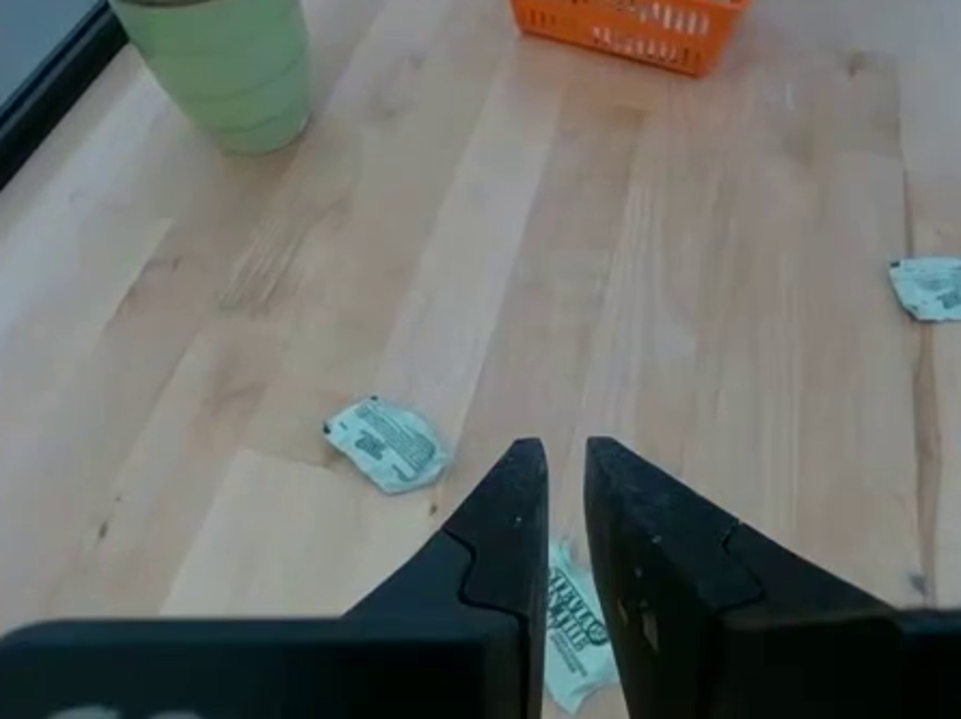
Horizontal centring requires the orange bin at pixel (664, 26) to move toward the left.
With respect to the green cup, the fingertips show up on the right side of the frame.
best vertical move in the frame to get closer to the green cup: up
